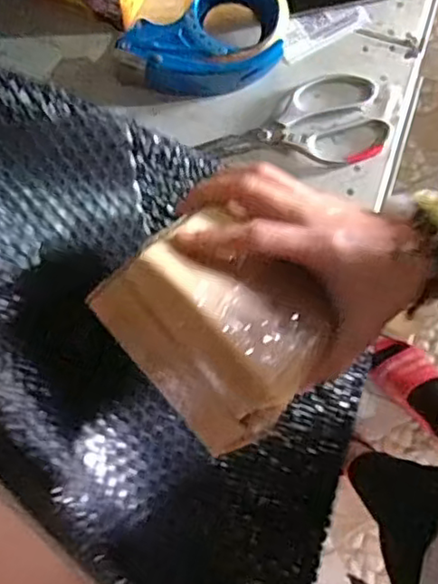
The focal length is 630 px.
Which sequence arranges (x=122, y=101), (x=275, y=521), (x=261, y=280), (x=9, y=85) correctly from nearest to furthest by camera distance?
1. (x=261, y=280)
2. (x=9, y=85)
3. (x=275, y=521)
4. (x=122, y=101)

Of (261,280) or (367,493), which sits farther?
(367,493)

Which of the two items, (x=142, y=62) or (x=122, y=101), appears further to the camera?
(x=122, y=101)

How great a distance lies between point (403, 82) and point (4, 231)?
419 mm

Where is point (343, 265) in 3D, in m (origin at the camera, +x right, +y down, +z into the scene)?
(0.072, -0.016, 0.374)

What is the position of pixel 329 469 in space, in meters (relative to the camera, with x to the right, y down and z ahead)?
(0.094, 0.151, 0.568)

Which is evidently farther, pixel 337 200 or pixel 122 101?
pixel 122 101

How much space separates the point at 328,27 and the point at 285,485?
0.444 meters

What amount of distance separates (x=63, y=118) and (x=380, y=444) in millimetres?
1082

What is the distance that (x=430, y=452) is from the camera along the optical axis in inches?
52.36

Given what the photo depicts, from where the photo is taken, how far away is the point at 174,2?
0.635 m

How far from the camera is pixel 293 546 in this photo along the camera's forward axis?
1.805ft

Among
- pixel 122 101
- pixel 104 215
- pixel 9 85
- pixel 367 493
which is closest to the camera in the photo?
pixel 9 85

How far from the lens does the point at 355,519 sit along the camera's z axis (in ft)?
4.326

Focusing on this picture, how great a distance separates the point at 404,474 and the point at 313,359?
764mm

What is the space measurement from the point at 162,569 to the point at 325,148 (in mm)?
391

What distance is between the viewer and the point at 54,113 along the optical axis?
1.510ft

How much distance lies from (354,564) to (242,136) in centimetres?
99.8

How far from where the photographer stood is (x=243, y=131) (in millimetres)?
620

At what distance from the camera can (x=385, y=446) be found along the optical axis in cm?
134.1

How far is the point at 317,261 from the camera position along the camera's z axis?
372mm

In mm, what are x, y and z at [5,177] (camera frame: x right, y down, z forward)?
(-155, -83, 446)

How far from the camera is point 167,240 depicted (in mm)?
363
